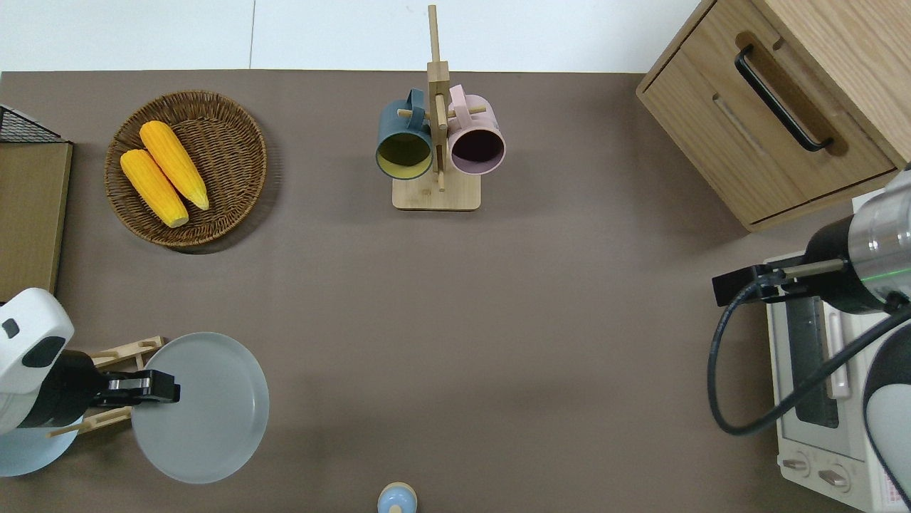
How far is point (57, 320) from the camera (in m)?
0.432
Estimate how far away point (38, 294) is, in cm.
45.0
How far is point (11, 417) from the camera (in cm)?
42.5
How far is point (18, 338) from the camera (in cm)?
42.4
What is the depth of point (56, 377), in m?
0.458
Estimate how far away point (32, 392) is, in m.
0.433
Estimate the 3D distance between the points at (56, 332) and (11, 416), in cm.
8.0
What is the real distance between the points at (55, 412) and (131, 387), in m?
0.066
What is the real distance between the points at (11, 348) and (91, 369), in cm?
8.1
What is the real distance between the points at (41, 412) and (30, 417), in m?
0.010
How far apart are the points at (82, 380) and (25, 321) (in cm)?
7.9
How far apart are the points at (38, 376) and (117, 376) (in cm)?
8.1
